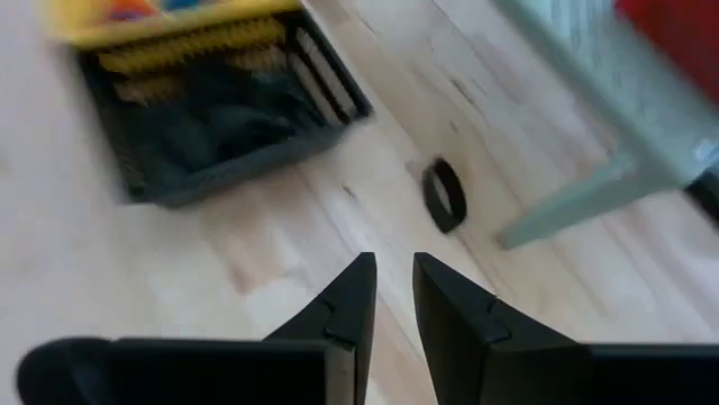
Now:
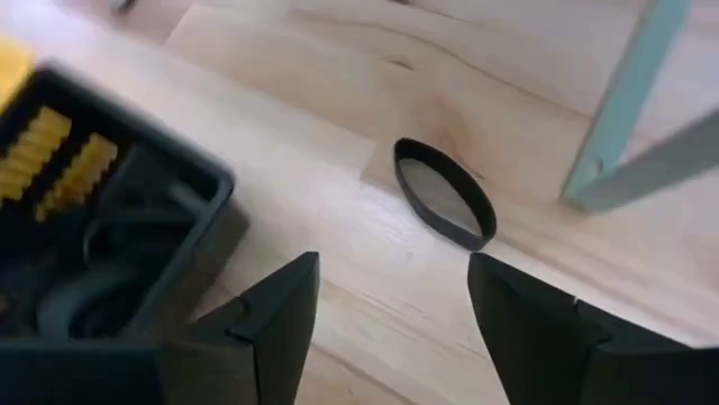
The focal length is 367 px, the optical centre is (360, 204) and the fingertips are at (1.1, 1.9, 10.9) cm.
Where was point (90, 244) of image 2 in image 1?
[267, 97]
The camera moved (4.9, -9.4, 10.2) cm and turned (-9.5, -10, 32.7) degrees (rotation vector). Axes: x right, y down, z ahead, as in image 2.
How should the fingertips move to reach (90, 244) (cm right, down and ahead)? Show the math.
Match in image 1: (267, 97)
Lens distortion: small
With the camera's turn undone = (267, 97) rotated by (9.5, 10, -32.7) degrees = (267, 88)
Parallax in x = 267 - 90 = 177 px
Pixels from centre = 267 - 360 = -93 px
Depth = (focal length * move right - pixels from centre * move ahead) / parallax = (367 * 4.9 - (-93) * 10.2) / 177 = (1798.3 - (-948.6)) / 177 = 2746.9 / 177 = 15.5 cm
Right of the camera = (x - centre x) * depth / focal length = (90 - 360) * 15.5 / 367 = -11.4 cm
Down from the camera = (y - centre y) * depth / focal length = (244 - 204) * 15.5 / 367 = 1.7 cm
Offset = (right, down, depth) - fingertips = (-11.4, 1.7, 15.5) - (1.1, 1.9, 10.9) = (-12.5, -0.2, 4.6) cm
Between the fingers? no
